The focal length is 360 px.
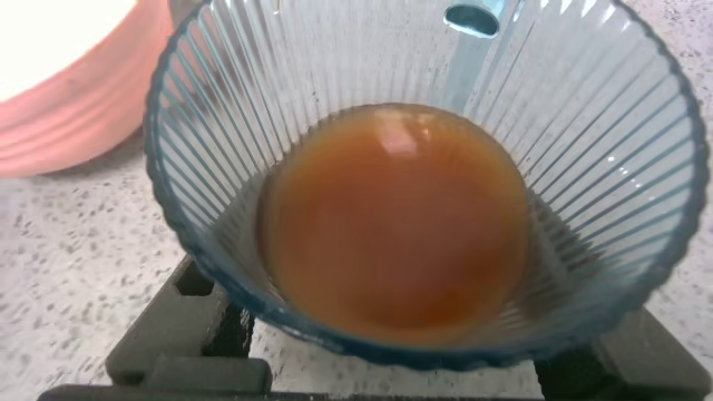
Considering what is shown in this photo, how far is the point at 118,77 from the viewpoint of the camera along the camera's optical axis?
142 mm

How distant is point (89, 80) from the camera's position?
132 mm

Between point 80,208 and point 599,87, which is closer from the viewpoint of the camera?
point 599,87

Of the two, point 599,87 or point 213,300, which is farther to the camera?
point 599,87

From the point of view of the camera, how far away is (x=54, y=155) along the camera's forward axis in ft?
0.481

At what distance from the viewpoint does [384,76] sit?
15.0 cm

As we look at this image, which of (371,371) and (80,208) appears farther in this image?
(80,208)

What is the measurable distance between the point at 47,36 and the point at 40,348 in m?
0.166

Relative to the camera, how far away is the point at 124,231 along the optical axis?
0.173 m

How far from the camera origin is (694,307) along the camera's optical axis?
0.155 meters

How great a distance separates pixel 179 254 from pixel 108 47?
8.9 centimetres

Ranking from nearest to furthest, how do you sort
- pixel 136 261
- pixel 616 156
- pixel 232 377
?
1. pixel 232 377
2. pixel 616 156
3. pixel 136 261

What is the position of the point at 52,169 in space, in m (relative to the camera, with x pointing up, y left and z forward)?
(0.015, 0.132, 0.157)

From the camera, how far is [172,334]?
7.9 centimetres

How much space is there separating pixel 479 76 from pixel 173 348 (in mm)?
137

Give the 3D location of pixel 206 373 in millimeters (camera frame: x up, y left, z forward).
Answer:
(-33, 29, 71)

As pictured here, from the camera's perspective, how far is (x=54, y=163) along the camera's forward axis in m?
0.151

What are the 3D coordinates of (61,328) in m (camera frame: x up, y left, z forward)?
(-0.053, 0.125, 0.153)

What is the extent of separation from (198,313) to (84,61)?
0.104 metres

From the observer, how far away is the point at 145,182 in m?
0.185

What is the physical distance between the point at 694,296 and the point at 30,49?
35.3 cm

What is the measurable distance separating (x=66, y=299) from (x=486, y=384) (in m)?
0.183

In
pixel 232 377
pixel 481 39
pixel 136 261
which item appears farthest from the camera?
pixel 136 261
